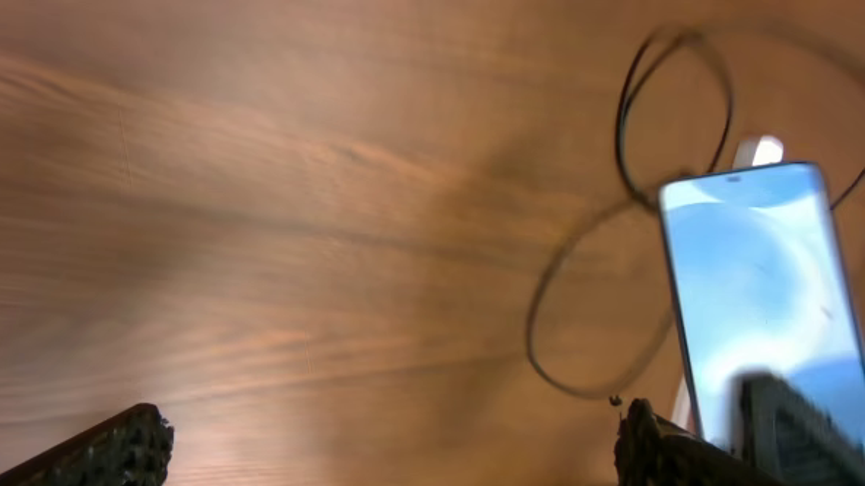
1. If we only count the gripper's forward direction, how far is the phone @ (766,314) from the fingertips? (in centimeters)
approx. 13.3 centimeters
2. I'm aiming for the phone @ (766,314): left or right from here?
right
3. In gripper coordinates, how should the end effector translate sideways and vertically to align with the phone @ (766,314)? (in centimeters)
right by 18.7 centimeters; down by 5.6 centimeters
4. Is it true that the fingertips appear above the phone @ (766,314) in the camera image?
no
